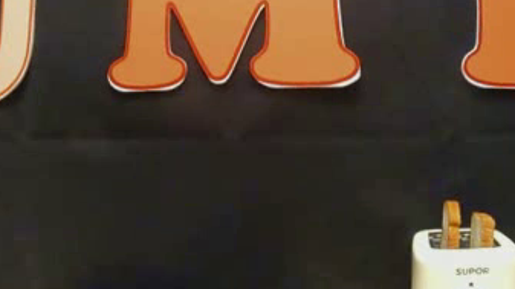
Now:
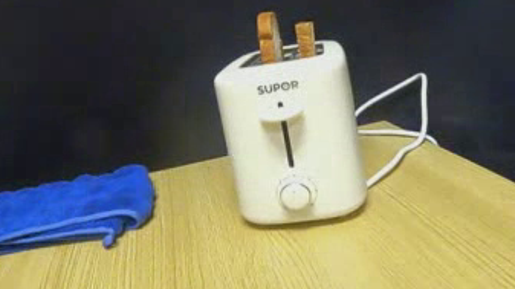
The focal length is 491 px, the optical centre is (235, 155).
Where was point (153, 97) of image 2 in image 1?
[325, 250]
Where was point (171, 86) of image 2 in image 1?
[347, 245]
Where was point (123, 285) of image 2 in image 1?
out of view
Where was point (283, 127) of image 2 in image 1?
out of view
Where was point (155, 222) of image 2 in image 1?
out of view
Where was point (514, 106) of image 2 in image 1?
out of view
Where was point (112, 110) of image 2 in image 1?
[290, 255]
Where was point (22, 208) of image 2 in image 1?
out of view
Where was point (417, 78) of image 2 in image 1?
out of view
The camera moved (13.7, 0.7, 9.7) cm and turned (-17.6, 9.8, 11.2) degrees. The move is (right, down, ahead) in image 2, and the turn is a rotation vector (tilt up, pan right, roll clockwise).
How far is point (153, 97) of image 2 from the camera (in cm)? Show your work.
Match in image 1: (325, 250)
Lens distortion: too large to triangulate
Estimated depth ≈ 66.2 cm
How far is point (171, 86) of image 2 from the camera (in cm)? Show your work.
Match in image 1: (347, 245)
Lens distortion: too large to triangulate
Estimated depth ≈ 65.9 cm
